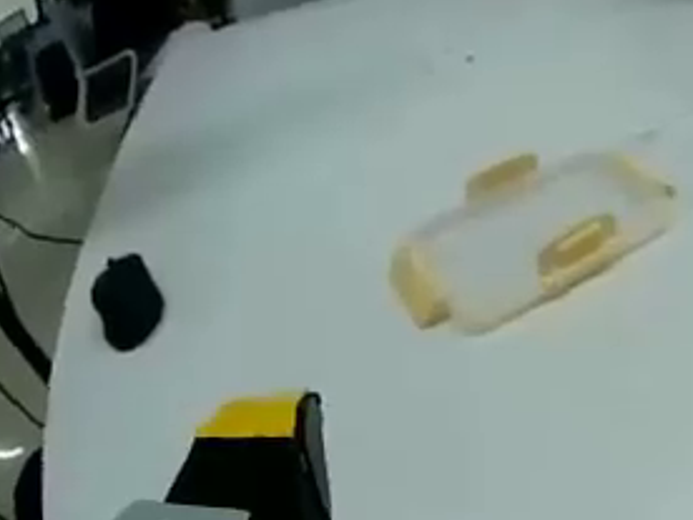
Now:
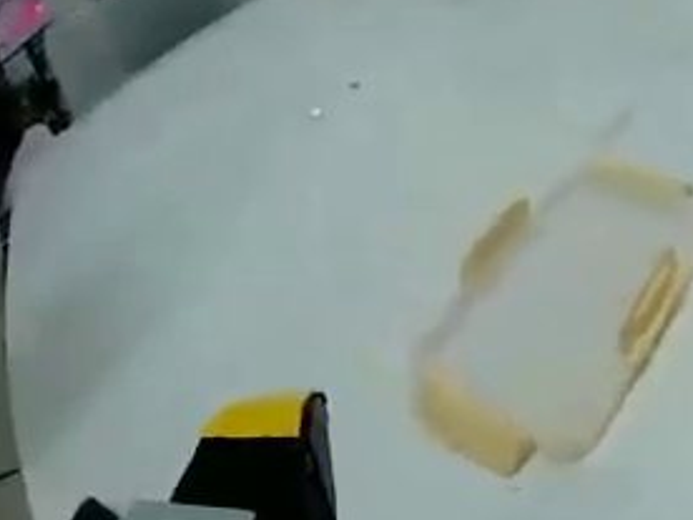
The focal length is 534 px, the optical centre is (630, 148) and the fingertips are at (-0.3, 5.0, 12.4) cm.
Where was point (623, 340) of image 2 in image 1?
[541, 263]
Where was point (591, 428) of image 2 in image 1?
[494, 316]
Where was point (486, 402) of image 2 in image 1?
[432, 279]
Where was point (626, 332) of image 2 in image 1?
[544, 257]
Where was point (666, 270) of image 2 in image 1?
[597, 226]
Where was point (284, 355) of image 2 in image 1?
[314, 217]
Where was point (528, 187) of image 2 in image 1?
[543, 150]
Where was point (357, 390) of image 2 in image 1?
[355, 249]
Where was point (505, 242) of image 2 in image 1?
[508, 182]
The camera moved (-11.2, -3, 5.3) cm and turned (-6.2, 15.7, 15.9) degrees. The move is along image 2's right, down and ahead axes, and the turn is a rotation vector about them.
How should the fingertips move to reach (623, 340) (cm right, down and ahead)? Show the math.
Same point in image 1: (541, 263)
Lens distortion: small
With the camera's turn undone = (541, 263) rotated by (6.2, -15.7, -15.9) degrees = (415, 253)
Parallax in x = 415 - 623 = -208 px
Pixels from centre = 415 - 630 = -215 px
Depth = (focal length * move right - pixels from centre * move ahead) / parallax = (534 * (-11.2) - (-215) * 5.3) / (-208) = (-5980.8 - (-1139.5)) / (-208) = -4841.3 / (-208) = 23.3 cm
Right of the camera ~ -0.3 cm
Down from the camera ~ 8.8 cm
From the fingertips = (right, down, depth) - fingertips = (-0.3, 8.8, 23.3) - (-0.3, 5.0, 12.4) = (0.0, 3.8, 10.9) cm
Would the fingertips close on that exact spot? no
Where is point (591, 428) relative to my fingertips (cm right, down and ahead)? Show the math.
Same point in image 1: (494, 316)
Lens distortion: large, but it has little effect on this depth
With the camera's turn undone = (494, 316) rotated by (6.2, -15.7, -15.9) degrees = (381, 322)
Parallax in x = 381 - 591 = -210 px
Pixels from centre = 381 - 630 = -249 px
Depth = (focal length * move right - pixels from centre * move ahead) / parallax = (534 * (-11.2) - (-249) * 5.3) / (-210) = (-5980.8 - (-1319.7)) / (-210) = -4661.1 / (-210) = 22.2 cm
Right of the camera ~ -1.8 cm
Down from the camera ~ 12.9 cm
From the fingertips = (right, down, depth) - fingertips = (-1.8, 12.9, 22.2) - (-0.3, 5.0, 12.4) = (-1.5, 7.9, 9.8) cm
Would the fingertips close on that exact spot? no
